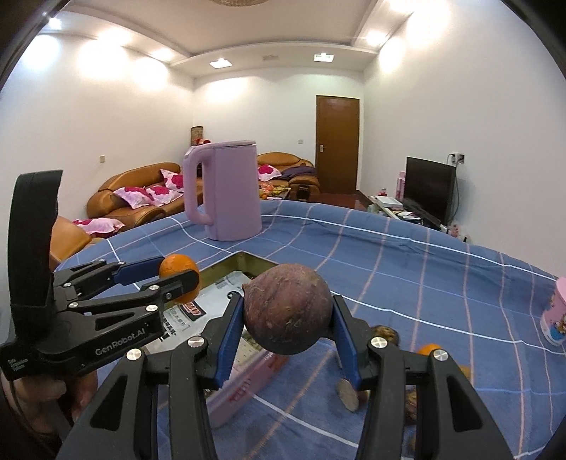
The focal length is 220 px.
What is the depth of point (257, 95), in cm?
359.7
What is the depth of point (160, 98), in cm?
266.7
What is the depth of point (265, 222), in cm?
54.2
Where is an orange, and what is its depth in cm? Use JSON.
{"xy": [173, 264], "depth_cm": 17.4}
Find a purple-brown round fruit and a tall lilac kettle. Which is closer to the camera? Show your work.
Purple-brown round fruit: at (287, 307), depth ≈ 9.3 cm
Tall lilac kettle: at (230, 197), depth ≈ 43.7 cm
Compare the depths: 9.3 < 43.7
Answer: purple-brown round fruit
